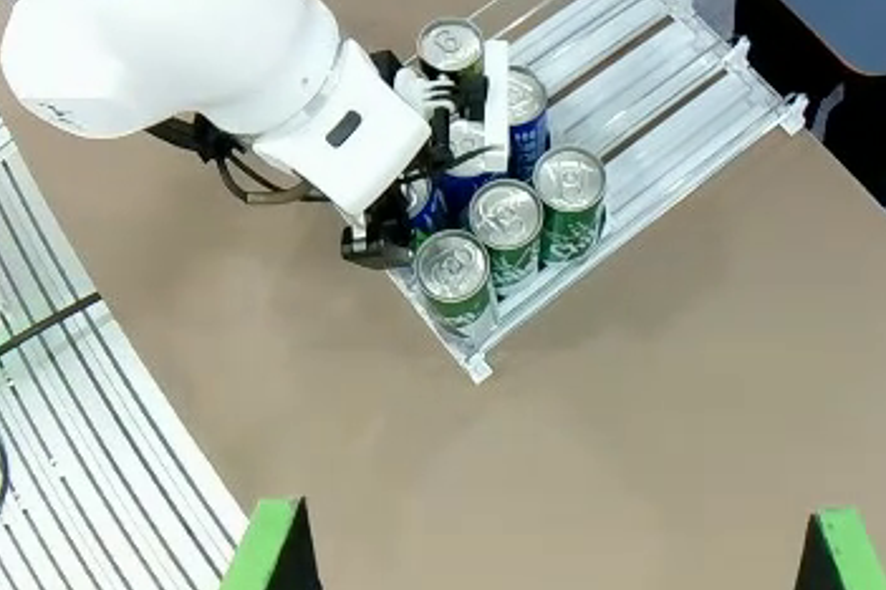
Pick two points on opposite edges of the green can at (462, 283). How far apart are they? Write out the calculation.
Real span: about 5.0 cm
Endpoints: (419, 290), (491, 279)
Span in pixels = sqrt((491 - 419)^2 + (290 - 279)^2) = 73 px
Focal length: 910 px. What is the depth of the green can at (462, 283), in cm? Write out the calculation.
Depth = focal length * real span / span in pixels = 910 * 5.0 / 73 = 62.3 cm
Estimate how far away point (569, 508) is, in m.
0.702
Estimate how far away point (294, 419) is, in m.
0.725
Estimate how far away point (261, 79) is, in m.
0.419
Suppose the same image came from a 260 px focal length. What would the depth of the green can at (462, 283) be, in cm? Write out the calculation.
Depth = focal length * real span / span in pixels = 260 * 5.0 / 73 = 17.8 cm
